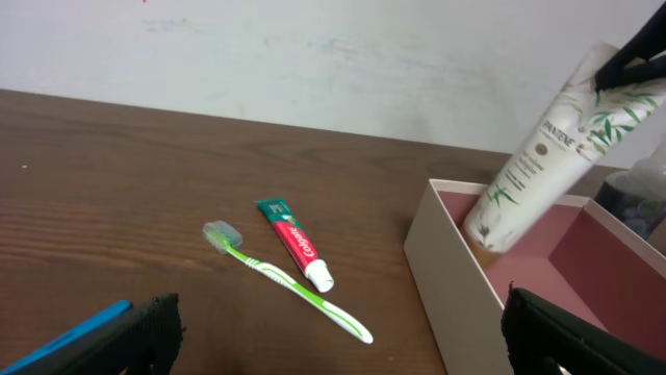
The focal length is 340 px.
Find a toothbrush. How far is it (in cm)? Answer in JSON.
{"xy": [223, 235], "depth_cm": 32.5}
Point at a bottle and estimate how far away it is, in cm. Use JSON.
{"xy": [632, 193], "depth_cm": 39.1}
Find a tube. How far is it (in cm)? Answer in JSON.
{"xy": [588, 120], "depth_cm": 23.5}
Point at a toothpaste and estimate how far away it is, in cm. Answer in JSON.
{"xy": [274, 207], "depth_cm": 37.6}
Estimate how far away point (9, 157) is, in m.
0.387
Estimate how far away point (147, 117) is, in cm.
53.4
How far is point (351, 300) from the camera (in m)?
0.305
